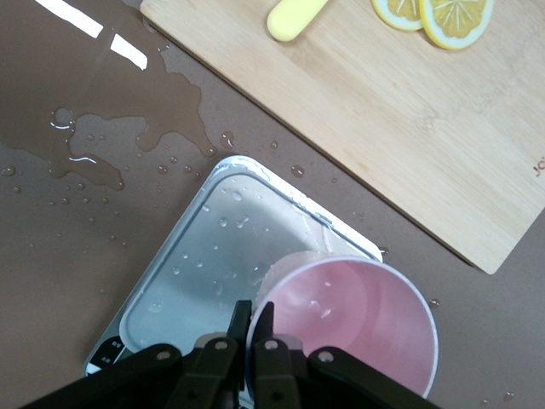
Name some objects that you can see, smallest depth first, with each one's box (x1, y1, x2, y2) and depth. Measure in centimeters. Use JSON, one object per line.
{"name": "yellow handled knife", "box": [267, 0, 328, 42], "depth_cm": 21.1}
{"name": "silver kitchen scale", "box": [84, 156, 382, 375], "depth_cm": 21.2}
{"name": "lemon slice", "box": [418, 0, 494, 49], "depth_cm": 22.6}
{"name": "wooden cutting board", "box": [141, 0, 545, 274], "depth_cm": 24.8}

